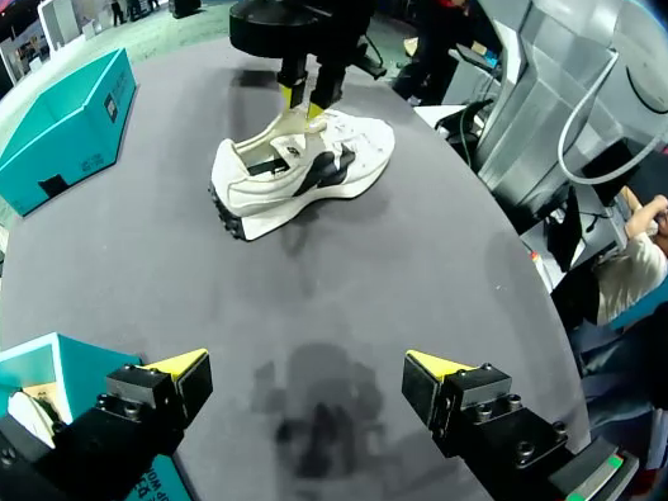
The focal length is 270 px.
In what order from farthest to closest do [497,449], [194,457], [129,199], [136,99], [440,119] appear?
[440,119] → [136,99] → [129,199] → [194,457] → [497,449]

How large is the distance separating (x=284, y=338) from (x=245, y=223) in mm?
142

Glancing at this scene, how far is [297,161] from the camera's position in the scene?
0.286 m

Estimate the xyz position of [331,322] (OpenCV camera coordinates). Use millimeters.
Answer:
(-3, 81, 295)

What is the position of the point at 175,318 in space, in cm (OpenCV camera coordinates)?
(-18.5, 7.9, 26.7)

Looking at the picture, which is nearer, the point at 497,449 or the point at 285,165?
the point at 497,449

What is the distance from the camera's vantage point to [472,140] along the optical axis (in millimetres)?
867

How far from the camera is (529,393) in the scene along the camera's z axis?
0.276 meters

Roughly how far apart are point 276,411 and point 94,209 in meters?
0.425

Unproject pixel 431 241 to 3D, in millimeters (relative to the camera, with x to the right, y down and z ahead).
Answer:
(139, -13, 365)

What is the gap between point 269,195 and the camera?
288 mm

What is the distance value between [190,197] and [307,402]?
0.315 m

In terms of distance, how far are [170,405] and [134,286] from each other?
0.966 ft

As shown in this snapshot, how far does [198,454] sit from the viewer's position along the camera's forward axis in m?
0.200

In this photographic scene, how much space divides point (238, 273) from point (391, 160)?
0.994 ft

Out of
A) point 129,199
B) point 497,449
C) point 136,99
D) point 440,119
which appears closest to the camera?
point 497,449

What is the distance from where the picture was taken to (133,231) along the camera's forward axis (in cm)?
30.8

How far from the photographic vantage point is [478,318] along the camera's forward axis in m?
0.321

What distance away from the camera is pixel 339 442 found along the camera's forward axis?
0.233 m

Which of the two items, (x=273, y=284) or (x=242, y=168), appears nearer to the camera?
(x=242, y=168)

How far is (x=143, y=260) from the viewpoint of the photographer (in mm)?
292

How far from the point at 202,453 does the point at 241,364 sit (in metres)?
0.119

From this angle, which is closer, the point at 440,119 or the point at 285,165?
the point at 285,165
